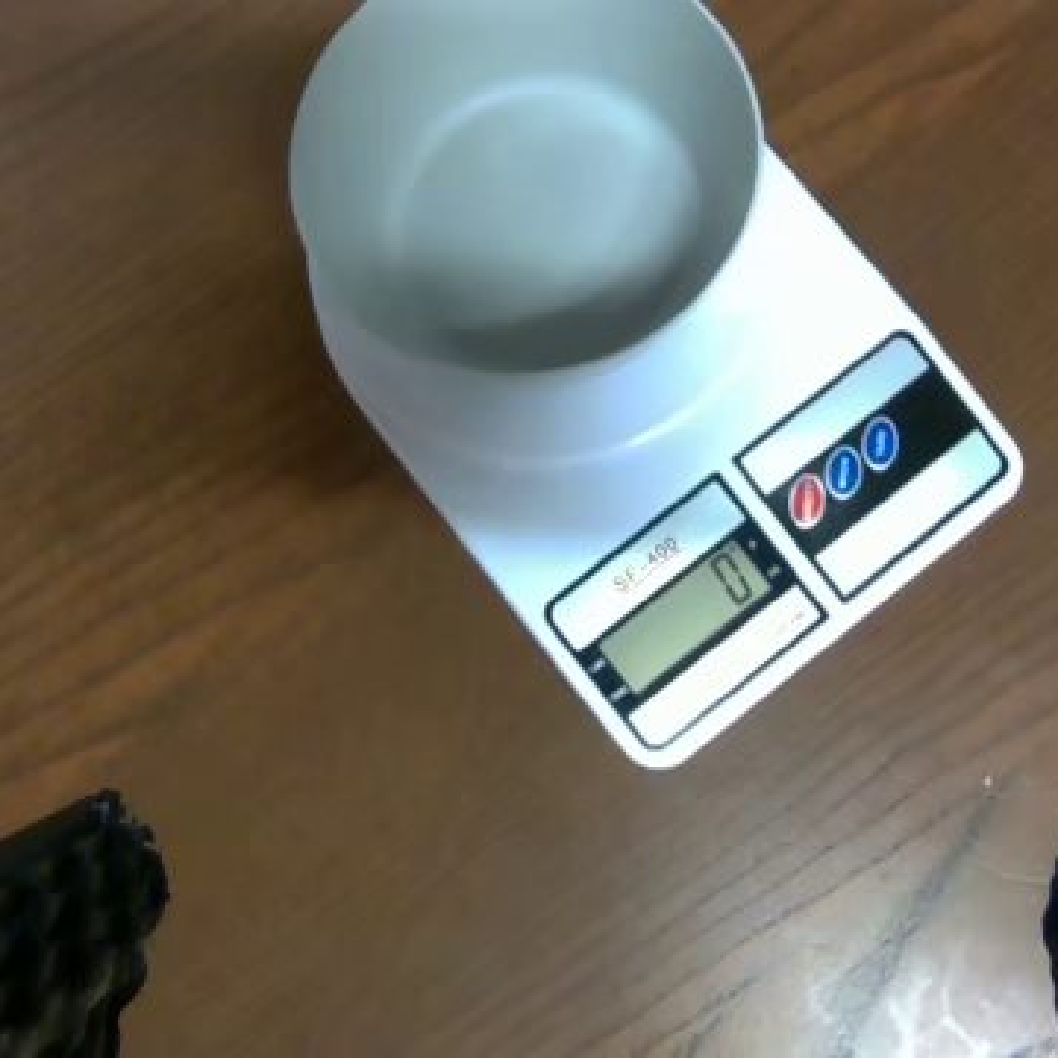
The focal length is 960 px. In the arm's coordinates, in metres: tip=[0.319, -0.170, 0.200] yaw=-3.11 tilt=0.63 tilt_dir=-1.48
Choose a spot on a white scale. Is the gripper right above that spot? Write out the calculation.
White scale: pixel (697, 495)
Spot straight below the gripper: (630, 757)
Error right in the image ≈ 0.019 m
Error up in the image ≈ 0.077 m
Image right, in the arm's axes = (cos(yaw), sin(yaw)) = (cos(-3.11), sin(-3.11)) = (-1.000, -0.032)
Image up, in the arm's axes = (-sin(yaw), cos(yaw)) = (0.032, -1.000)
Move = error right × image right + error up × image up = 0.019 × (-1.000, -0.032) + 0.077 × (0.032, -1.000) = (-0.017, -0.078) m
Goal = tip + move = (0.319, -0.170) + (-0.017, -0.078) = (0.302, -0.248) m
Distance to move = √((-0.017)² + (-0.078)²) = 0.080 m
Lined up (within 0.02 m)? 0.080 ≥ 0.02, so no
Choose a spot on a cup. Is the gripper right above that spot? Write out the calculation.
Cup: pixel (527, 151)
Spot straight below the gripper: (630, 757)
Error right in the image ≈ -0.032 m
Error up in the image ≈ 0.176 m
Image right, in the arm's axes = (cos(yaw), sin(yaw)) = (cos(-3.11), sin(-3.11)) = (-1.000, -0.032)
Image up, in the arm's axes = (-sin(yaw), cos(yaw)) = (0.032, -1.000)
Move = error right × image right + error up × image up = -0.032 × (-1.000, -0.032) + 0.176 × (0.032, -1.000) = (0.038, -0.175) m
Goal = tip + move = (0.319, -0.170) + (0.038, -0.175) = (0.357, -0.345) m
Distance to move = √(0.038² + (-0.175)²) = 0.179 m
Lined up (within 0.02 m)? 0.179 ≥ 0.02, so no
